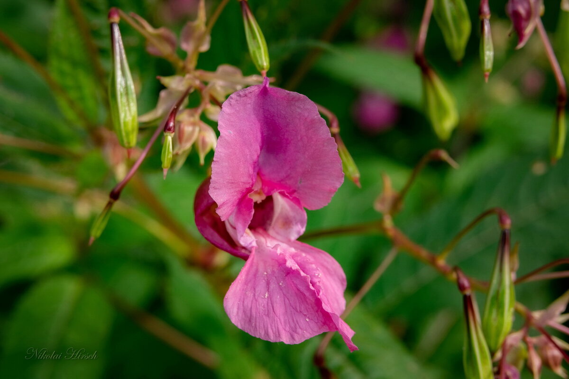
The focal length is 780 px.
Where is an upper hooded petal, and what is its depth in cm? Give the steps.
Location: (273, 148)
Edges: (220, 137), (341, 165)
Apparent span = sqrt((341 - 220)**2 + (165 - 137)**2) = 124 px
True span ~ 1.8 cm
Distance = focal length * true span / apparent span = 780 * 1.8 / 124 = 11.3 cm
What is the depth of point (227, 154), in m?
0.109
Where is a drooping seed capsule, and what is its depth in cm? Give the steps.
Location: (121, 88)
Edges: (113, 8), (128, 148)
Apparent span = sqrt((128 - 113)**2 + (148 - 8)**2) = 141 px
True span ~ 2.1 cm
Distance = focal length * true span / apparent span = 780 * 2.1 / 141 = 11.6 cm
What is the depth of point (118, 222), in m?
0.182
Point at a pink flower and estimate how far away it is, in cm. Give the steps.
Location: (274, 213)
Edges: (258, 86), (290, 343)
Apparent span = sqrt((290 - 258)**2 + (343 - 86)**2) = 259 px
True span ~ 3.8 cm
Distance = focal length * true span / apparent span = 780 * 3.8 / 259 = 11.4 cm
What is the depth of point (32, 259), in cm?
18.3
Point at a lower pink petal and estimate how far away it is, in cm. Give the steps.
Location: (282, 297)
Edges: (239, 273), (352, 335)
Apparent span = sqrt((352 - 239)**2 + (335 - 273)**2) = 129 px
True span ~ 1.9 cm
Distance = focal length * true span / apparent span = 780 * 1.9 / 129 = 11.5 cm
